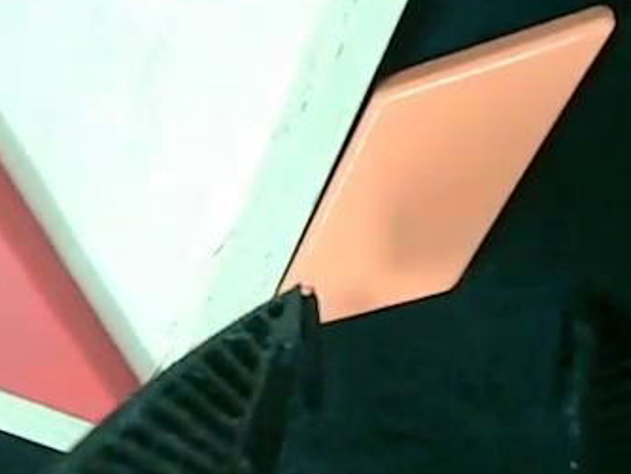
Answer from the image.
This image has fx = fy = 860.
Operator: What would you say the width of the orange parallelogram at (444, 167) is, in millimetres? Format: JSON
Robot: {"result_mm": 26}
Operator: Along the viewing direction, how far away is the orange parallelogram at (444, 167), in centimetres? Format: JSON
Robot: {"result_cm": 13.2}
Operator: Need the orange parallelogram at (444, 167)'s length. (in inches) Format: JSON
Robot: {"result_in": 2.2}
